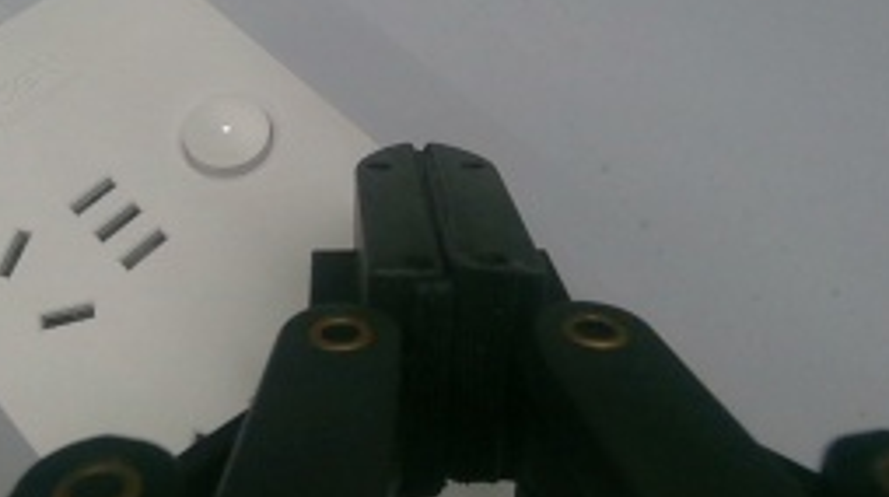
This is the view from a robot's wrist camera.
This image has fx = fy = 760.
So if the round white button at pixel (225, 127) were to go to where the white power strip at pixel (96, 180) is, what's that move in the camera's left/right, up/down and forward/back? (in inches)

left: 0.8, down: 0.3, back: 0.2

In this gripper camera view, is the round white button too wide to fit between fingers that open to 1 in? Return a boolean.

False

